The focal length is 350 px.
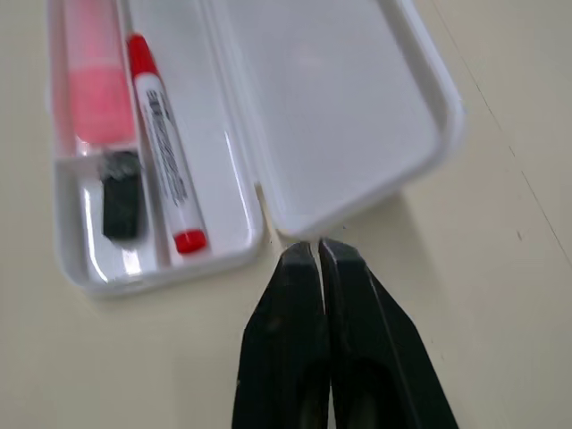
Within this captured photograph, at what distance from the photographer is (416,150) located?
0.11 meters

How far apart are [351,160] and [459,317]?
0.345ft

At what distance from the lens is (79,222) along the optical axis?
15.9 centimetres

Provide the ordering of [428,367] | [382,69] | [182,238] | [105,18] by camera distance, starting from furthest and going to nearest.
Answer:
[105,18]
[182,238]
[382,69]
[428,367]

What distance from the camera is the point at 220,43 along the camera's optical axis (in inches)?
7.79

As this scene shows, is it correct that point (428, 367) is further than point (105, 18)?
No

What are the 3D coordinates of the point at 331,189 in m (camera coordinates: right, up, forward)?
(0.020, 0.010, 0.140)

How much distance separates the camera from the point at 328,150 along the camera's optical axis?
5.61 inches

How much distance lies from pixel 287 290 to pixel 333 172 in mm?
77

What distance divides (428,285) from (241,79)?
5.68 inches

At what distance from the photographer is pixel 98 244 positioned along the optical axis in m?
0.16

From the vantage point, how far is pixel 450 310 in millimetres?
176

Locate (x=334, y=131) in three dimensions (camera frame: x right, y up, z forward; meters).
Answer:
(0.021, 0.033, 0.140)

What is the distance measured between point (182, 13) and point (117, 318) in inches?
6.99

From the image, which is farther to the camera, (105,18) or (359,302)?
(105,18)

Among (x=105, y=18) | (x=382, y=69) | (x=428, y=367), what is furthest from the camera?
(x=105, y=18)

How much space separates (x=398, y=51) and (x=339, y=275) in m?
0.09

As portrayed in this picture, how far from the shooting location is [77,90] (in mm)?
172

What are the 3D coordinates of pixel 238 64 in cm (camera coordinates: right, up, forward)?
(-2.3, 8.1, 18.9)

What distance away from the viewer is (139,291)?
153 mm

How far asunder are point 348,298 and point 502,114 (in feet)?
0.72

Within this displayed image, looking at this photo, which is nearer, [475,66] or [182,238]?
[182,238]

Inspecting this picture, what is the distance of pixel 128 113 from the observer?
17.2cm
